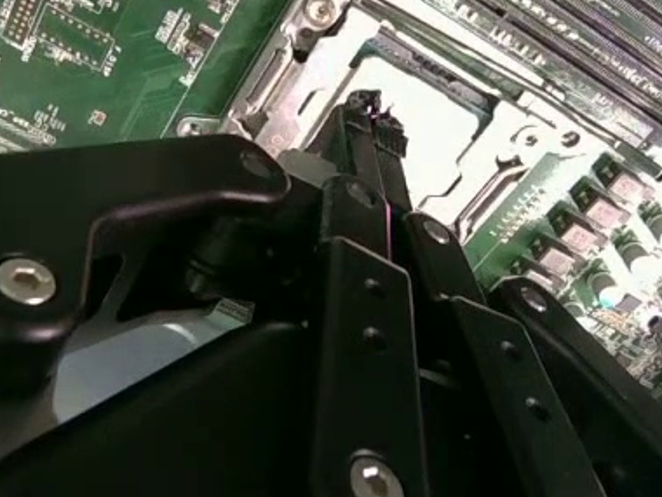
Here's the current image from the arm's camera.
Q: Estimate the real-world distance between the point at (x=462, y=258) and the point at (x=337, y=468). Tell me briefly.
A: Roughly 6.4 cm in a straight line.
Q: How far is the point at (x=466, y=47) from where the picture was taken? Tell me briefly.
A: Estimated at 18.4 cm.
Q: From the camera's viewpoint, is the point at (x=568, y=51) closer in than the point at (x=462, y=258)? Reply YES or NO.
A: NO.
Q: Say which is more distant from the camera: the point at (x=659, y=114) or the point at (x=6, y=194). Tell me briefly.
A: The point at (x=659, y=114) is the more distant one.
